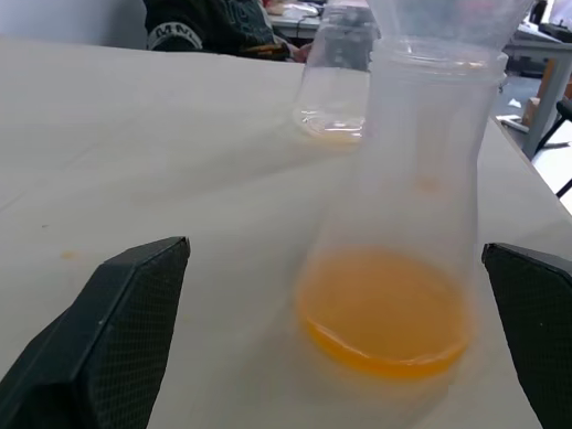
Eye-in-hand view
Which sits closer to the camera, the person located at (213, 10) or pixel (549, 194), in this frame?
That would be pixel (549, 194).

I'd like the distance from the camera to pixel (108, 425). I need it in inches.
Somewhere near 2.5 in.

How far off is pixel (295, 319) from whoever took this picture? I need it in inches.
It's roughly 7.7 in from the lens.

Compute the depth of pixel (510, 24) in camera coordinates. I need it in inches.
It's roughly 5.0 in from the lens.

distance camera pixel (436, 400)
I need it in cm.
Estimated at 16.5 cm.

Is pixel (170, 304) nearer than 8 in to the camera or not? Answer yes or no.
Yes

